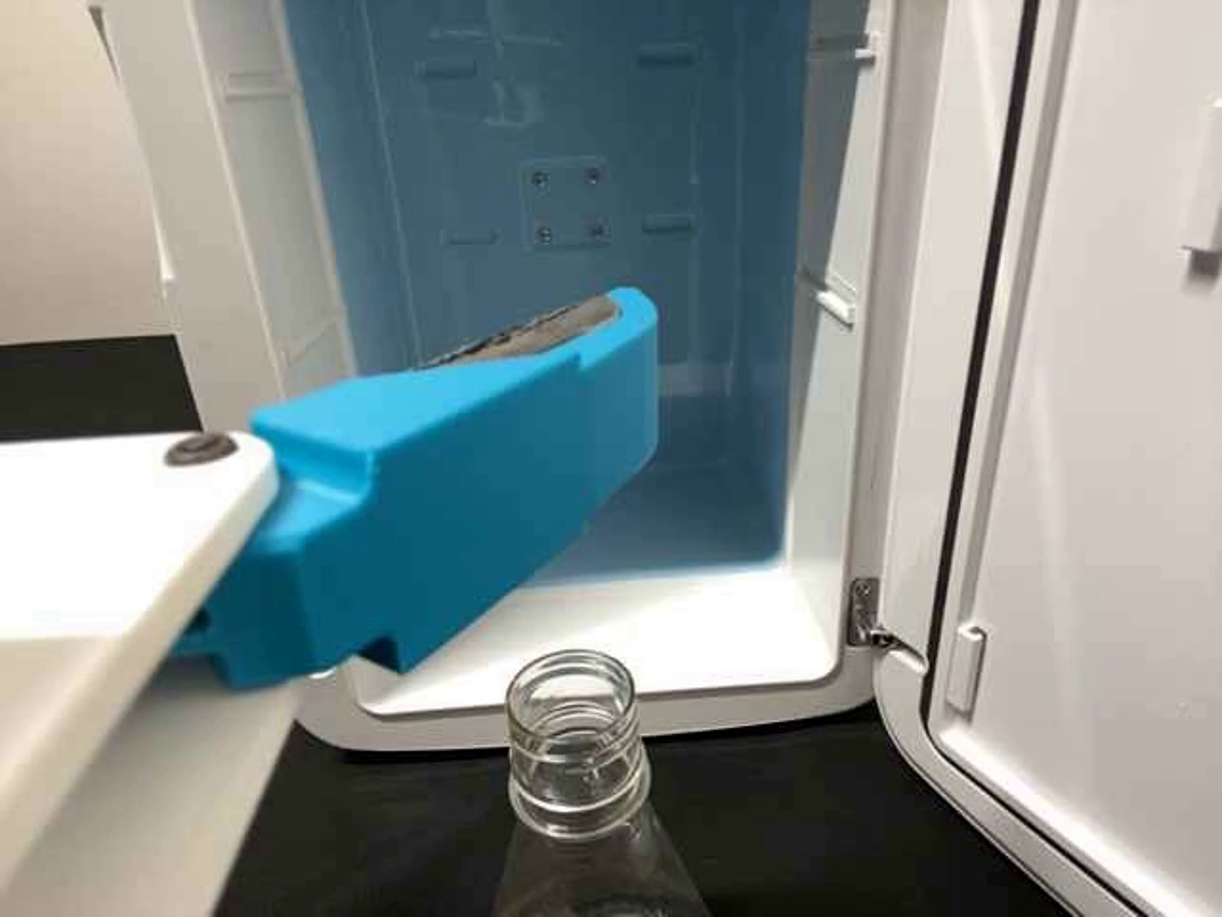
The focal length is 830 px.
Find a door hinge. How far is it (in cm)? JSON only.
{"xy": [867, 631], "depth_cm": 34.1}
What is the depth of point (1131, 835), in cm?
24.4
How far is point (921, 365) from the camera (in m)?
0.285
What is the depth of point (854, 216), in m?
0.304
